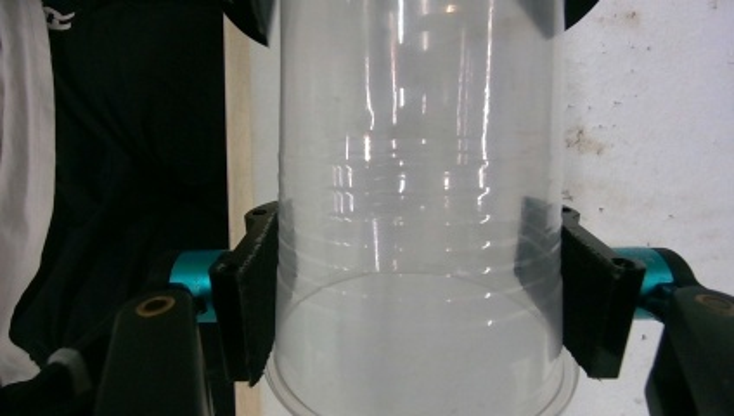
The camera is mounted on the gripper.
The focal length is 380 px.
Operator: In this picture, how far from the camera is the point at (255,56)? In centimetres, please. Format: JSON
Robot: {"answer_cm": 20}
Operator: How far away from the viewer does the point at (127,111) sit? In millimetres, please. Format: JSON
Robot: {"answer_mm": 314}
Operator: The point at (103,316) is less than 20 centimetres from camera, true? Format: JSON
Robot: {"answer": false}
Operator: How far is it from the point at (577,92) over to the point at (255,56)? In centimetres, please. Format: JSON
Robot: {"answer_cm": 17}
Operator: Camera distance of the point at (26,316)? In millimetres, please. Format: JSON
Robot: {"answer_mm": 284}
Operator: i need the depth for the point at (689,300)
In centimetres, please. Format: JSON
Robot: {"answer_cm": 6}
